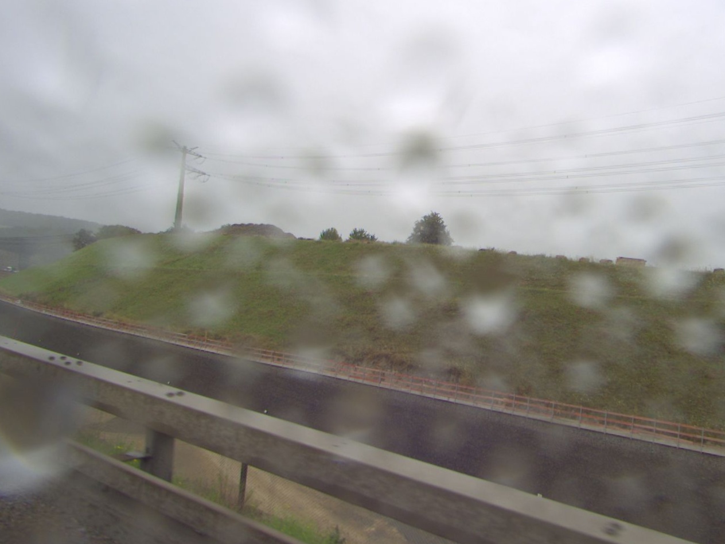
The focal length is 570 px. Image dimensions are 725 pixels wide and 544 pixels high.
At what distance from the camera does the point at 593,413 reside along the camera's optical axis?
39123 millimetres

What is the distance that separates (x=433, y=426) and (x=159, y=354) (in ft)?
144

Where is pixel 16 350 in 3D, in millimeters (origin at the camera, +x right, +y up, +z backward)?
(-2044, -464, -3625)

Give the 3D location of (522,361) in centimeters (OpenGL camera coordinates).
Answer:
(1383, -739, -4735)

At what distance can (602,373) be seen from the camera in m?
42.4

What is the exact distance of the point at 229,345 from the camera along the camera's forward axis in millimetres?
70114

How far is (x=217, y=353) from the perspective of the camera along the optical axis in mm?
66763

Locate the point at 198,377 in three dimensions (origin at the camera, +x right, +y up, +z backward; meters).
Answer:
(-18.83, -11.82, -67.68)

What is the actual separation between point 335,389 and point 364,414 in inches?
171

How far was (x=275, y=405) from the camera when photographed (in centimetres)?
5743

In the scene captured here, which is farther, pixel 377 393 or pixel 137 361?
pixel 137 361

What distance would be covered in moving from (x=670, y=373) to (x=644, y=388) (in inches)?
105

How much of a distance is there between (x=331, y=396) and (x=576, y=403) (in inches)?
885

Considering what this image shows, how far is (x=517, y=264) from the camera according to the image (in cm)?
6746

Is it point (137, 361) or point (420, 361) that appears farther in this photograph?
point (137, 361)

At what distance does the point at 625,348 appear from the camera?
145 feet

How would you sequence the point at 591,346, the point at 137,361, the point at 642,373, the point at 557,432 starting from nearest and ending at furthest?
the point at 557,432, the point at 642,373, the point at 591,346, the point at 137,361

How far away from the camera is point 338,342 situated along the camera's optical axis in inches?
2392

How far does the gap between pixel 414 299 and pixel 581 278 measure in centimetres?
1863

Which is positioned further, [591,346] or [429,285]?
[429,285]

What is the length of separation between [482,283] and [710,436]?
36.2 metres

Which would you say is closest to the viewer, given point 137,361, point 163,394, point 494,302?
point 494,302

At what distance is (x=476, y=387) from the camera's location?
4244cm
